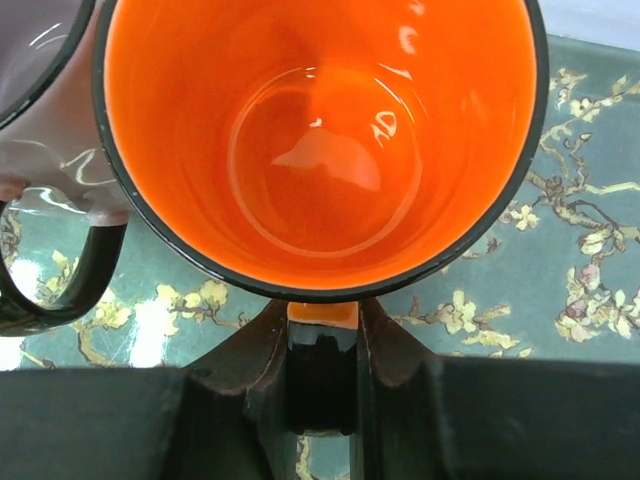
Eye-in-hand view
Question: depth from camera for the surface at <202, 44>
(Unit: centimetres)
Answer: Looks like 10.1 centimetres.

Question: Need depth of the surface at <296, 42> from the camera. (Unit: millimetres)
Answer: It's 117 millimetres away.

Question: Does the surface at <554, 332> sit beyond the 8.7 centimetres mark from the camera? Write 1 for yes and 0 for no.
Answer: 1

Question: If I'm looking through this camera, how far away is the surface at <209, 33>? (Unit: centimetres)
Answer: I'd say 10.0 centimetres.

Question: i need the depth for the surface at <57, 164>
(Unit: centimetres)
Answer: 9.9 centimetres.

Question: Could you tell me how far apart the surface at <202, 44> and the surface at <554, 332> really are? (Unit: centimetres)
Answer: About 15.5 centimetres apart.

